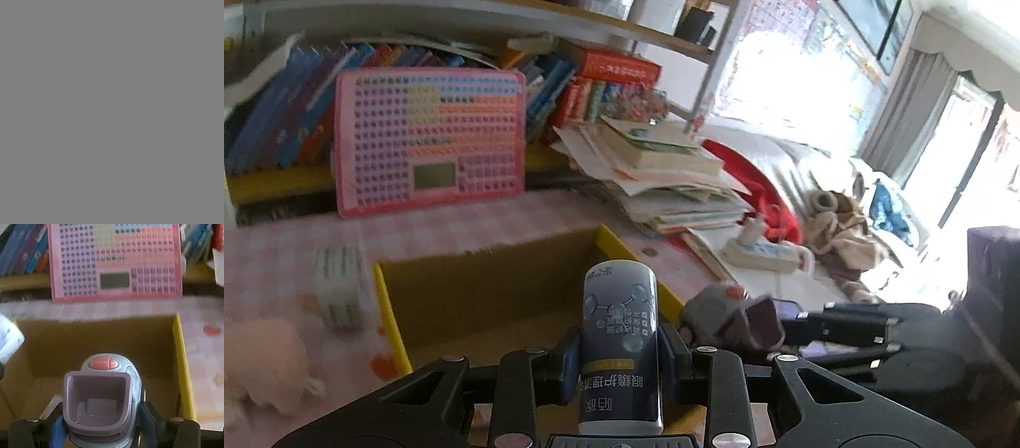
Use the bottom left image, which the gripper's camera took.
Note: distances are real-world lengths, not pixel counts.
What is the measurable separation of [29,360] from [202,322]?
13.71 inches

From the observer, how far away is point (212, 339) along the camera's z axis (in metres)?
0.48

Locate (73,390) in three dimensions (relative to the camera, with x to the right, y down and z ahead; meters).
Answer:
(-0.019, 0.027, 0.129)

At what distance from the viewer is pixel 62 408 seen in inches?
4.66

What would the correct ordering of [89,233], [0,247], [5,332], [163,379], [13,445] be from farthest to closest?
[0,247]
[89,233]
[163,379]
[5,332]
[13,445]

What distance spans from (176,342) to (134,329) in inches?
2.50

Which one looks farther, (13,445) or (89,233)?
(89,233)

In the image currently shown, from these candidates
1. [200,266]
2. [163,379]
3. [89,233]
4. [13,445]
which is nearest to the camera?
[13,445]

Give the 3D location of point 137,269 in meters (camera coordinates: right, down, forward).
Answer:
(0.060, -0.155, 0.604)

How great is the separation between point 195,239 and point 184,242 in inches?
1.29

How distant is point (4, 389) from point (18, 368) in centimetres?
5.2

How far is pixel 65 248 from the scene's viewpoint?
0.61 meters

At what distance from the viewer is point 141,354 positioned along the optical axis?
1.258ft

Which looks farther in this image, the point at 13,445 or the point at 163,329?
the point at 163,329

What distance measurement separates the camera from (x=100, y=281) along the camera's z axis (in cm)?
62.1

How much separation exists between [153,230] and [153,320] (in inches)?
12.77

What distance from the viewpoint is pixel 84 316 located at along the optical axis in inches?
23.09

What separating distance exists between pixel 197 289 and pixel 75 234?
1.080 ft

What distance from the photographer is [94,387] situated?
0.425ft

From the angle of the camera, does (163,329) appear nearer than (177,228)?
Yes

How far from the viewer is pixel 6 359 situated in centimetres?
16.4

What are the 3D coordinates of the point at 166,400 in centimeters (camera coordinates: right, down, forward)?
(8.1, 9.4, 37.3)

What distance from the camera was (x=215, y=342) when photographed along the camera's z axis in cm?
47.0
